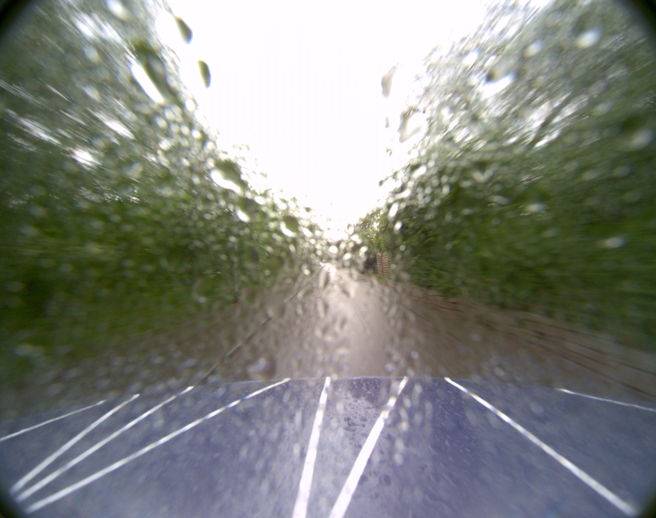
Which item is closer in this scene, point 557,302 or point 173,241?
point 557,302

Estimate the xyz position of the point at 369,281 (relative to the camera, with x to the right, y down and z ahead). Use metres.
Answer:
(3.00, 1.50, 17.31)

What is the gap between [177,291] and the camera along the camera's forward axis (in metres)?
6.37

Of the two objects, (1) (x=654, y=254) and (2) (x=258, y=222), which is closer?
(1) (x=654, y=254)

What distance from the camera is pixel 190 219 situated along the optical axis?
6.83m

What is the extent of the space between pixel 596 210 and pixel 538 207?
0.68 meters

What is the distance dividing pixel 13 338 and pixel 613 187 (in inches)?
307

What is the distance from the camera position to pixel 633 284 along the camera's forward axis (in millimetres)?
2470

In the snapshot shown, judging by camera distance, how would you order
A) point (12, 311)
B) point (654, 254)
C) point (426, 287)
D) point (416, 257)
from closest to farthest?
1. point (654, 254)
2. point (12, 311)
3. point (426, 287)
4. point (416, 257)

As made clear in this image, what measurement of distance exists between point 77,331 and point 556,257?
684 cm

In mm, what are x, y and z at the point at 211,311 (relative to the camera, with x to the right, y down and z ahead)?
(-3226, 1371, 6336)

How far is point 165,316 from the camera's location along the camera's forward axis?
16.6ft

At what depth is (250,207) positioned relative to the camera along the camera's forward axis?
34.9ft

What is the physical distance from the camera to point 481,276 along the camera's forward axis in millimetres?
4732

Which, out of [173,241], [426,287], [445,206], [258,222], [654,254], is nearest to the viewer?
[654,254]

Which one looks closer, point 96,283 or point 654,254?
point 654,254

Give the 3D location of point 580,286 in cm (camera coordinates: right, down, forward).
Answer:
(303, 30, 277)

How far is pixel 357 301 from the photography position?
959cm

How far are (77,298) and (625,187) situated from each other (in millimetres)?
8445

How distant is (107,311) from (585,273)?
25.2 ft

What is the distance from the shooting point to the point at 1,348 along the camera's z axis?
293cm

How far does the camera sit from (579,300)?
116 inches

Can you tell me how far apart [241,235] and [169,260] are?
3.28 m
